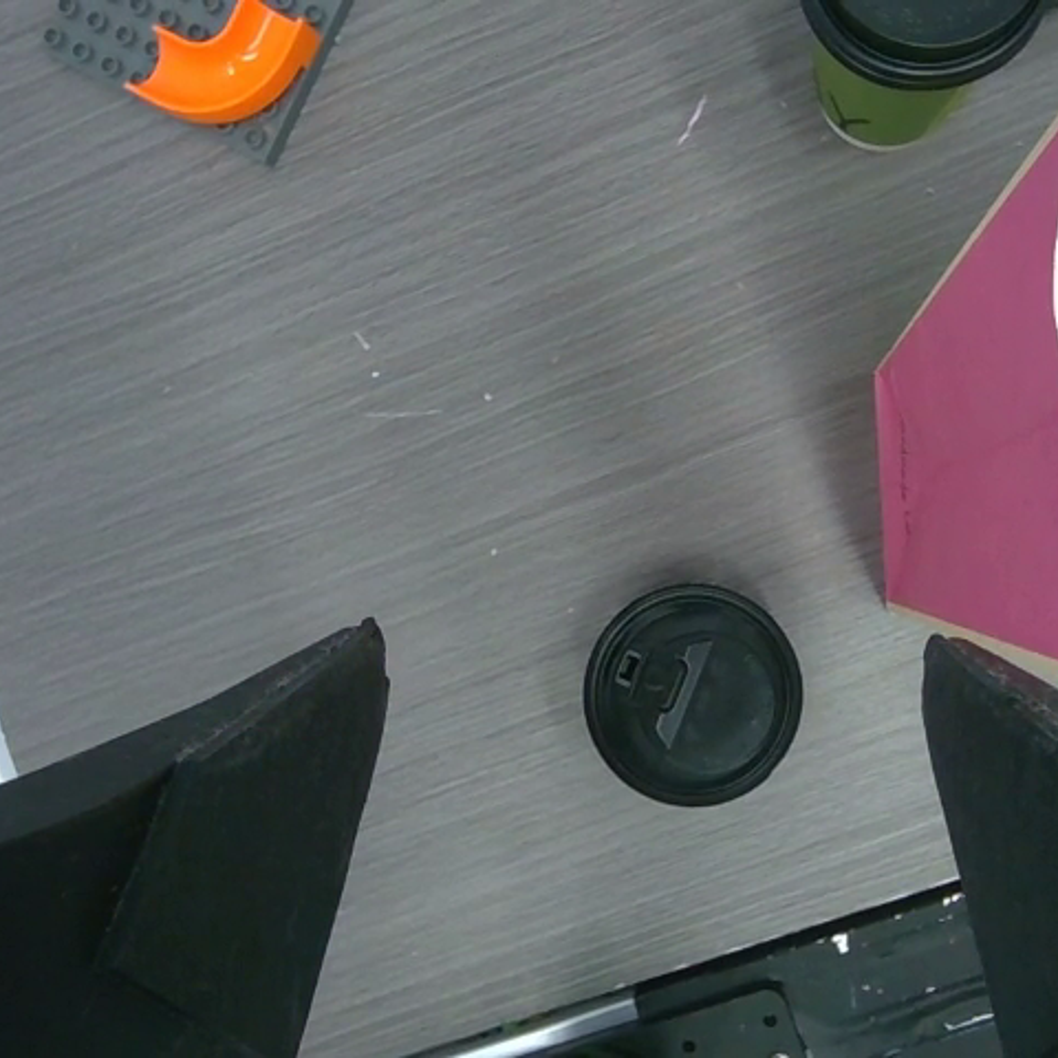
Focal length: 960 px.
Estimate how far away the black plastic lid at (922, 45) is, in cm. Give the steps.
True size ≈ 6.7 cm
Edge pixels: (825, 45), (1023, 45)
Size in the image = 1023 - 825 = 198 px
Distance from the camera = focal length * true size / size in the image = 960 * 6.7 / 198 = 32.5 cm
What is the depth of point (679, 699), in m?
0.410
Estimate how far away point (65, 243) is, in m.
0.465
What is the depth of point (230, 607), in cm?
46.4
